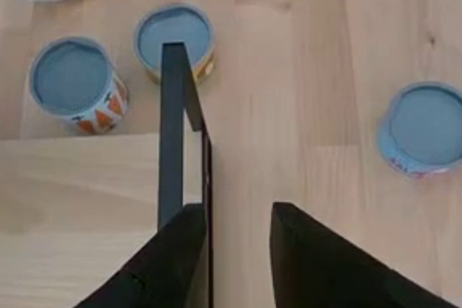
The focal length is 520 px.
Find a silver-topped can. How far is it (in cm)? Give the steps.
Pixel: (430, 129)
Edge pixels: (409, 175), (452, 87)
Apparent size = sqrt((452 - 409)^2 + (175 - 87)^2) = 98 px
True size ≈ 7.1 cm
Depth = focal length * true size / apparent size = 520 * 7.1 / 98 = 37.7 cm
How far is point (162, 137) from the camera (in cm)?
23.3
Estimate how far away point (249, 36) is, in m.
0.441
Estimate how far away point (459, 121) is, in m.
0.370
